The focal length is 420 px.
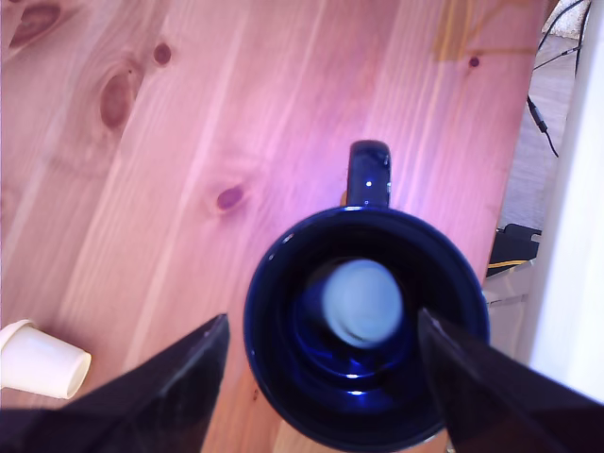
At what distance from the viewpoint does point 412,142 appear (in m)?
0.25

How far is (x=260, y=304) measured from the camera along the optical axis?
0.15m

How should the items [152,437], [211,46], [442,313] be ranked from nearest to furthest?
[152,437], [442,313], [211,46]

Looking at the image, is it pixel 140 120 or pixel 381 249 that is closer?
pixel 381 249

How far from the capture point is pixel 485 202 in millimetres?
241

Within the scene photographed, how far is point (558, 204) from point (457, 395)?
6.83 inches

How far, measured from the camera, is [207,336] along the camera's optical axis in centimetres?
10.9

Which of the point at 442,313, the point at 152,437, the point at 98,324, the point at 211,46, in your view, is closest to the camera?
the point at 152,437

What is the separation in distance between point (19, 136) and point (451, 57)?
0.874ft

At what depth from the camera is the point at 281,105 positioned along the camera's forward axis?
25.7cm

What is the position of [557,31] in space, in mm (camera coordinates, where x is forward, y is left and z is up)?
(1016, -601, 473)

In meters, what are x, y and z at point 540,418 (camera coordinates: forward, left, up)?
(0.069, -0.038, -0.030)

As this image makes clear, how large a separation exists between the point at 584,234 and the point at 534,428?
18.9 centimetres

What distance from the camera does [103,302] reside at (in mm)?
245

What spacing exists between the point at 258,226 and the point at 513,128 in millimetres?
157

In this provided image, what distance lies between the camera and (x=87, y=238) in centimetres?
25.1

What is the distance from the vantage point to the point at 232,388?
234 millimetres

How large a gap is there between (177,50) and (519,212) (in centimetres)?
87.3

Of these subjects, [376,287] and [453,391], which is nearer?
[453,391]

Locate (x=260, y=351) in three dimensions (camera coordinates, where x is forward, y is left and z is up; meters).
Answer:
(0.148, 0.015, -0.042)

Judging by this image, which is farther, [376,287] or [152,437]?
[376,287]

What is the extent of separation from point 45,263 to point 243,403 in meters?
0.14

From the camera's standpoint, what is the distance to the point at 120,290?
0.24 m
